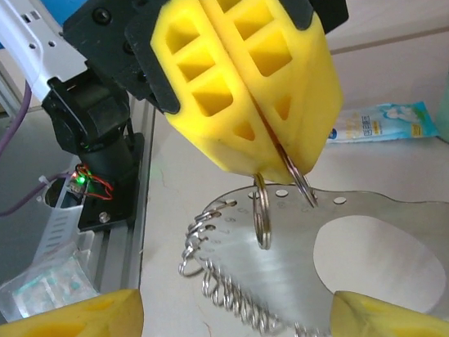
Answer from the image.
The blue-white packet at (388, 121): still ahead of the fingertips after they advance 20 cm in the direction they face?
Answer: yes
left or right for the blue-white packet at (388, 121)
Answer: right
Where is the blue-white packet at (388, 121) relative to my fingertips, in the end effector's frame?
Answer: 20.2 cm to the right, 3.7 cm down, 35.6 cm forward
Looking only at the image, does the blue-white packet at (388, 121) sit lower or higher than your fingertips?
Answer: higher
